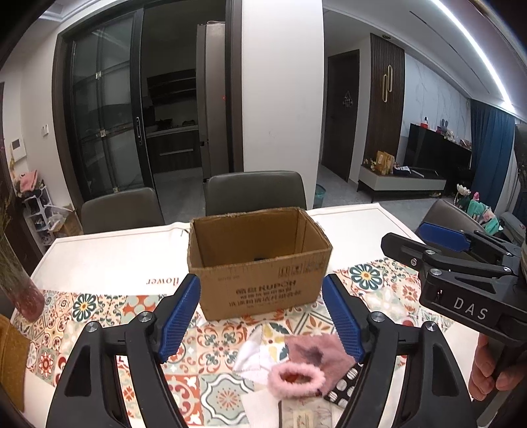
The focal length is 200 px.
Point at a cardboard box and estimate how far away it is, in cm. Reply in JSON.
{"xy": [259, 262], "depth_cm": 29.3}
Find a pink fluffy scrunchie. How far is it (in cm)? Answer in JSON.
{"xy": [279, 387], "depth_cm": 21.6}
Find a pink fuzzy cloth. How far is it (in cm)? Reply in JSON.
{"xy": [322, 351], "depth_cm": 26.1}
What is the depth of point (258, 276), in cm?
30.7
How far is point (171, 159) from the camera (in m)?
3.03
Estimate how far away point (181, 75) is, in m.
2.44
